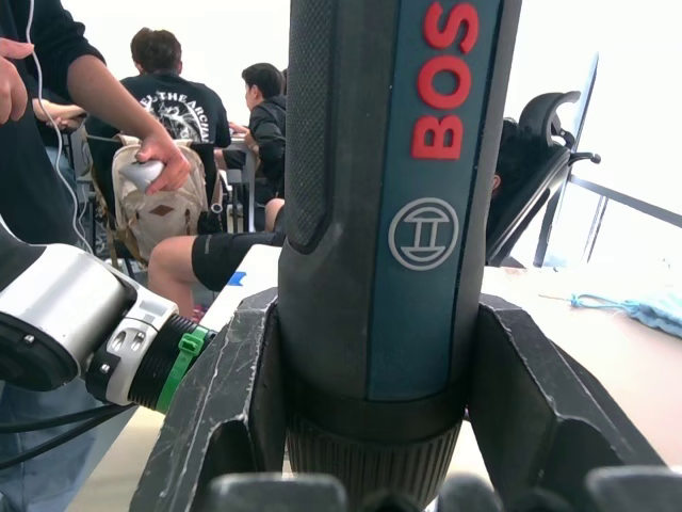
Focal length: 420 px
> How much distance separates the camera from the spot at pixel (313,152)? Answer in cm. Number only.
6.3
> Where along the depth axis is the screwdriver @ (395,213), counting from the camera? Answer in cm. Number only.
6.1
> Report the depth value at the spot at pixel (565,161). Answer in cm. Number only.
101.4
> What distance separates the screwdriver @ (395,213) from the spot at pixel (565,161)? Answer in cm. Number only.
110.6
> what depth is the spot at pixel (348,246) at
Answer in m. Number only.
0.063
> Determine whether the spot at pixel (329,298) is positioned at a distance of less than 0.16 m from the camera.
Yes.
